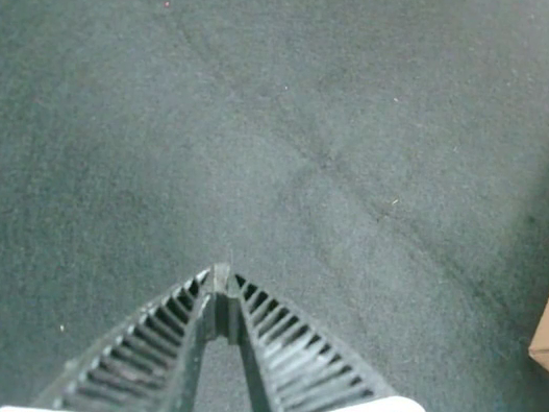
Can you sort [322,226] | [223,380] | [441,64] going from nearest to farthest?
[223,380] → [322,226] → [441,64]

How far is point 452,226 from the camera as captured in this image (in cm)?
20.9

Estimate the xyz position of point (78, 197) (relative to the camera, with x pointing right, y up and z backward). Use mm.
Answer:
(-70, 3, -169)

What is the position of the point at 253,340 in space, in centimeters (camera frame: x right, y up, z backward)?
(-0.4, -2.8, -9.8)

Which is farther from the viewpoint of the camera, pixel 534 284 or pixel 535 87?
pixel 535 87

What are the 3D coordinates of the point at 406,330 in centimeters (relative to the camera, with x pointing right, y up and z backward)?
(5.1, -4.8, -18.2)

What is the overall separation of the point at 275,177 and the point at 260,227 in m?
0.024

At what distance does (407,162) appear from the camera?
0.216m

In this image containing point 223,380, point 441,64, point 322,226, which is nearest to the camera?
point 223,380

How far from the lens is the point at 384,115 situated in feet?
0.735

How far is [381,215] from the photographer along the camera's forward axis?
20.1 centimetres

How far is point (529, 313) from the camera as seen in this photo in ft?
0.661

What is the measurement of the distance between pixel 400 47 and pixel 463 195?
0.085 m

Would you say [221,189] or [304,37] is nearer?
[221,189]

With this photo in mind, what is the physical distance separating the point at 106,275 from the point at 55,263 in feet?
0.055

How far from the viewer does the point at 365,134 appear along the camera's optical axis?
8.51 inches

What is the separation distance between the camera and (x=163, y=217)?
0.571 ft

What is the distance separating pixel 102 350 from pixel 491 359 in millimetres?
158

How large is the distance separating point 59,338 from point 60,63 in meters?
0.107

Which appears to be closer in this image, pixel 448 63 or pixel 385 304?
pixel 385 304

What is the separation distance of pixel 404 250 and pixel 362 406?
0.124m

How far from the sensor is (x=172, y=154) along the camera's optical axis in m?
0.185

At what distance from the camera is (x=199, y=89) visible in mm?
201
